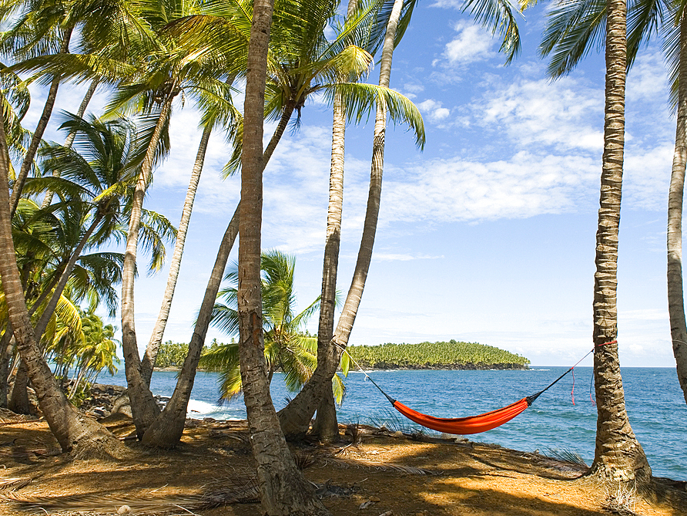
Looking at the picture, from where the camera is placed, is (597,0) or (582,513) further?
(597,0)

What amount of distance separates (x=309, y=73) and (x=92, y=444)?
16.0ft

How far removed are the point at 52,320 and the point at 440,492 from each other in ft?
38.8

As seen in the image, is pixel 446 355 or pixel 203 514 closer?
pixel 203 514

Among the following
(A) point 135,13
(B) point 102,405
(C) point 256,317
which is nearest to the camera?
(C) point 256,317

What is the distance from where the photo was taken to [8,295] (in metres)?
5.01

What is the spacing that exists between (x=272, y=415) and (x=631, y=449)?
328 cm

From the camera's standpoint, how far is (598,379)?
4581mm

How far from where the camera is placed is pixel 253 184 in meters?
3.51

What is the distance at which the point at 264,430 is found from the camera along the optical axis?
3236mm

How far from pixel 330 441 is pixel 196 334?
218 centimetres

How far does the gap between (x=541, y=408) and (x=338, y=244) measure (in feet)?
66.9

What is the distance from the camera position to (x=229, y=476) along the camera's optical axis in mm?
4616

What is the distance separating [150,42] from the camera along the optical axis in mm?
7808

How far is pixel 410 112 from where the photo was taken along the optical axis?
20.8 ft

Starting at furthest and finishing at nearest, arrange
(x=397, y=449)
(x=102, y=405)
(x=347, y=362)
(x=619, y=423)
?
(x=102, y=405)
(x=347, y=362)
(x=397, y=449)
(x=619, y=423)

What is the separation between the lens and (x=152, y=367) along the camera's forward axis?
7.11 meters

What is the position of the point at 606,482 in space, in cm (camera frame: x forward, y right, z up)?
(427, 232, -198)

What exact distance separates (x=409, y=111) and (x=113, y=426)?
21.5 ft

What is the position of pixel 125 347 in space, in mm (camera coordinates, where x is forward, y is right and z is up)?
(6628, -2913, -1194)

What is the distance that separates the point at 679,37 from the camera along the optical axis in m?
6.13

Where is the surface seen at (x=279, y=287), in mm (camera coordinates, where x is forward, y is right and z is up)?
(10525, -1372, -627)

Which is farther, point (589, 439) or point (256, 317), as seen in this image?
point (589, 439)
